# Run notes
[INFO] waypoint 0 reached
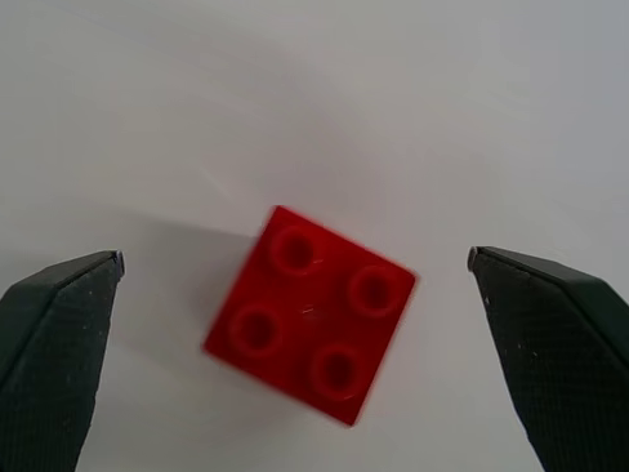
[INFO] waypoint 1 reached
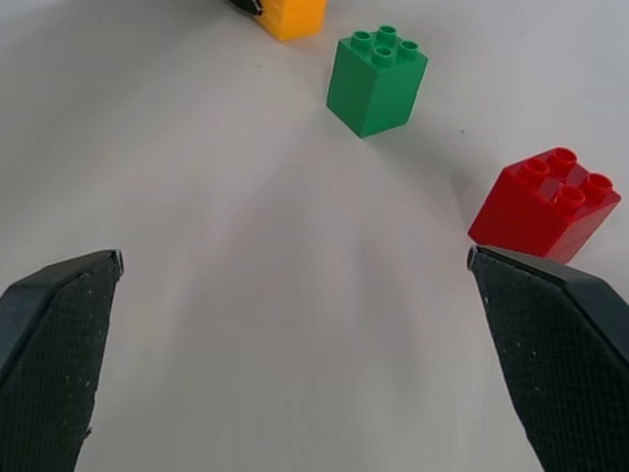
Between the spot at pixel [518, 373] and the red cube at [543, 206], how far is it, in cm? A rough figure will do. 11 centimetres
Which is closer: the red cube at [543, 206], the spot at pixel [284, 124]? the red cube at [543, 206]
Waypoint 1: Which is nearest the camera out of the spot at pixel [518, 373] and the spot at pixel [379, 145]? the spot at pixel [518, 373]
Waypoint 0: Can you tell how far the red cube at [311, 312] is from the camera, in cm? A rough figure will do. 10 centimetres
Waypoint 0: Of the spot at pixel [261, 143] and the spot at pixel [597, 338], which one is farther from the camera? the spot at pixel [261, 143]
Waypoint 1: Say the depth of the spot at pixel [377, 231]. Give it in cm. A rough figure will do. 22 centimetres
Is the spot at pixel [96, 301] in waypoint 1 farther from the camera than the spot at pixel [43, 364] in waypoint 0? yes
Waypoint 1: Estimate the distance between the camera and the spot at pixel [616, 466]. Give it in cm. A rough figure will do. 7 centimetres
